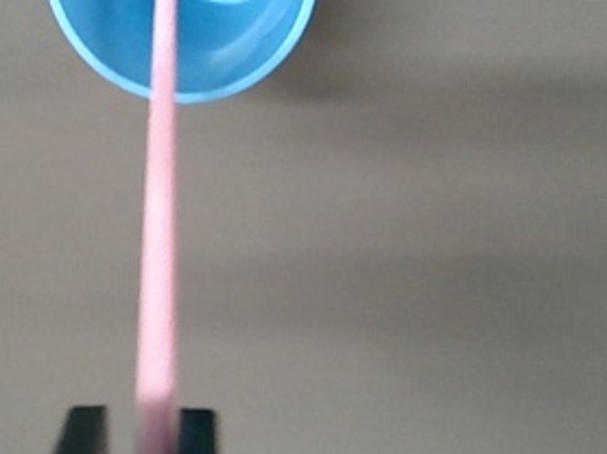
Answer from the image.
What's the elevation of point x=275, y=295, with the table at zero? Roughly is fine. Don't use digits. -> Zero inches.
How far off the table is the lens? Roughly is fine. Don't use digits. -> Thirteen inches.
